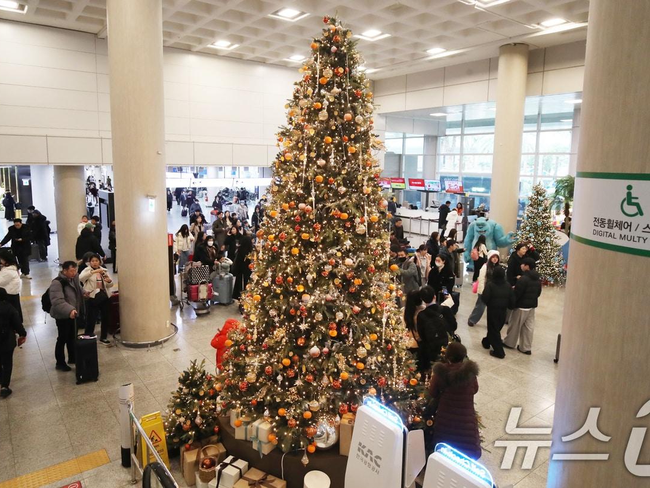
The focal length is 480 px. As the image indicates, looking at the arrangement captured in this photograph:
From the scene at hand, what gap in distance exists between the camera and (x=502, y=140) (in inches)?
519

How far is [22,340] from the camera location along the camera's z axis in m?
6.05

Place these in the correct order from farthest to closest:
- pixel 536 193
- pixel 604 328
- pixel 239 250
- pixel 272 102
1. pixel 272 102
2. pixel 536 193
3. pixel 239 250
4. pixel 604 328

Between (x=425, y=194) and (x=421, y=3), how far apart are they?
1336 centimetres

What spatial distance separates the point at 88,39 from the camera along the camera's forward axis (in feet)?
38.5

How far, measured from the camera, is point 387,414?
8.92ft

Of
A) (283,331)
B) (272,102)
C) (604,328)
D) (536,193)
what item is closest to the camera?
(604,328)

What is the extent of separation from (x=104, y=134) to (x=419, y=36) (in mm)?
8465

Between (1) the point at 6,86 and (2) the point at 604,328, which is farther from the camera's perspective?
(1) the point at 6,86

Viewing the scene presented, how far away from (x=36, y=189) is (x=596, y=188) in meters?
17.6

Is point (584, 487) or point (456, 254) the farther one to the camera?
point (456, 254)

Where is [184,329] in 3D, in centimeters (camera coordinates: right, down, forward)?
(-259, 157, 871)

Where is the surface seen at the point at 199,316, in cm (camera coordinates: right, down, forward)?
(-253, 145, 950)

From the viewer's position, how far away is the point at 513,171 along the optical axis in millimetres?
13291

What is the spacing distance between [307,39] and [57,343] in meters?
9.39

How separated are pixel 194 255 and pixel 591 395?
9.17 meters

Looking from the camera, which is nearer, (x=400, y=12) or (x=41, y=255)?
(x=400, y=12)

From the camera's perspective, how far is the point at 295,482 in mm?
4206

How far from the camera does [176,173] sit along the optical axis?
14001mm

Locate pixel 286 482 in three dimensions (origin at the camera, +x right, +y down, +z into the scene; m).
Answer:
(-0.34, 2.07, 4.12)

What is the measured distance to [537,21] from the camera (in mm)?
10985

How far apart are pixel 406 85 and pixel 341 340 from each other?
13.8 meters

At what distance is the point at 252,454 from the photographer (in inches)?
173
